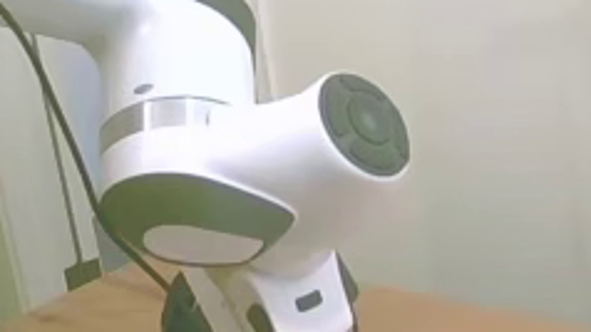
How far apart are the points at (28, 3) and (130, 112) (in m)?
0.08
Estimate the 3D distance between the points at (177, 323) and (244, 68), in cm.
28.3
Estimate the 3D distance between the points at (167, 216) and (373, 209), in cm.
12.3
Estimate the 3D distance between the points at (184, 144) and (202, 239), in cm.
5.7
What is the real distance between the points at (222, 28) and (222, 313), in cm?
23.1
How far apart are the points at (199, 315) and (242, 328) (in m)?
0.07
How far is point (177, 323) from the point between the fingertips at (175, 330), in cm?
3.5
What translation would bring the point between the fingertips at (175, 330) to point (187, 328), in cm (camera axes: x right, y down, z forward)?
1.6, -1.1, -4.3
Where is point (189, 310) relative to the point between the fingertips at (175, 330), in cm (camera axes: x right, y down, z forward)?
2.0, -2.6, -5.3
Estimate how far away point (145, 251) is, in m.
0.56
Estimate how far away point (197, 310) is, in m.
0.76
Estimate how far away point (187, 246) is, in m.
0.56
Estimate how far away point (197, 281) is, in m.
0.73
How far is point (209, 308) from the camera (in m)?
0.73
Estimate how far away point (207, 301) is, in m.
0.73
